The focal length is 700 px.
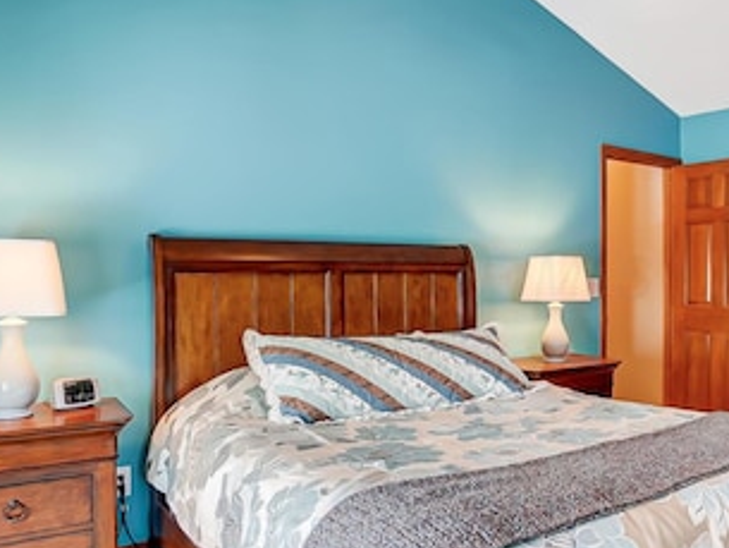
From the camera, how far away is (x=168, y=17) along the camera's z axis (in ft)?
10.4

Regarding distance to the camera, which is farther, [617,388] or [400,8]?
[617,388]

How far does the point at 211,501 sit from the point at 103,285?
123 centimetres

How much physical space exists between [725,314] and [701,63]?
66.7 inches

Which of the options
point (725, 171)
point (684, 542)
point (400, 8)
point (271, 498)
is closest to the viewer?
point (684, 542)

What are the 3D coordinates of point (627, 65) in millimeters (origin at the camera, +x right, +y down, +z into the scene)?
(1757, -1389, 4419)

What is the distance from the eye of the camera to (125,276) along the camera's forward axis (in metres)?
3.08

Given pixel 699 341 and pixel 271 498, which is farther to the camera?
pixel 699 341

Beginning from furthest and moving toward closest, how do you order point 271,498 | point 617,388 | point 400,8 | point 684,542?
point 617,388, point 400,8, point 271,498, point 684,542

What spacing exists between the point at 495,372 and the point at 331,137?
1.40 meters

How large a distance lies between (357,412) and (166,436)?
76 centimetres

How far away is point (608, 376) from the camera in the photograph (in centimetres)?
377

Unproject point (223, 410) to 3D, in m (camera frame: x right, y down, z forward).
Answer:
(-0.48, 0.49, 2.66)

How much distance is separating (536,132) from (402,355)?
1923mm

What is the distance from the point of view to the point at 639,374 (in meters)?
5.43

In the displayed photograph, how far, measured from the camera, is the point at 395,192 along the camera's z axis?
11.9ft

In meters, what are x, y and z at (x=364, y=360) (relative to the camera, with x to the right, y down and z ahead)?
(0.02, 0.33, 2.75)

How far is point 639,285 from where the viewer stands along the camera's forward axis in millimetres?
5423

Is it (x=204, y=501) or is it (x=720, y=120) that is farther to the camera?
(x=720, y=120)

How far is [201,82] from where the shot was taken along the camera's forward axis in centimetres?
322

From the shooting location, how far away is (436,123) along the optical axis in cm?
375

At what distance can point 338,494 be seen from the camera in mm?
1639

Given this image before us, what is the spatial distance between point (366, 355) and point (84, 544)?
1128mm
